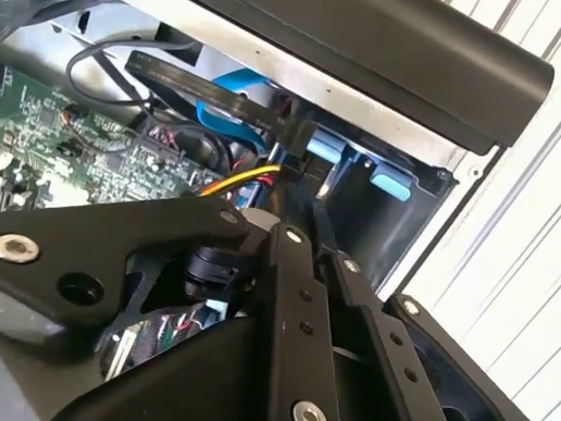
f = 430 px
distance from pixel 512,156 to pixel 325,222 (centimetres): 24.5
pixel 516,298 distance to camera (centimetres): 36.5
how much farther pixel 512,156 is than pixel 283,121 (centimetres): 16.9
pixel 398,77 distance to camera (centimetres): 14.8
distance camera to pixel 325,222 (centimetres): 14.6
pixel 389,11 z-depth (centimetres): 14.4
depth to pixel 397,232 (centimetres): 21.2
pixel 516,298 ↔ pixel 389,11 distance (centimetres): 31.2
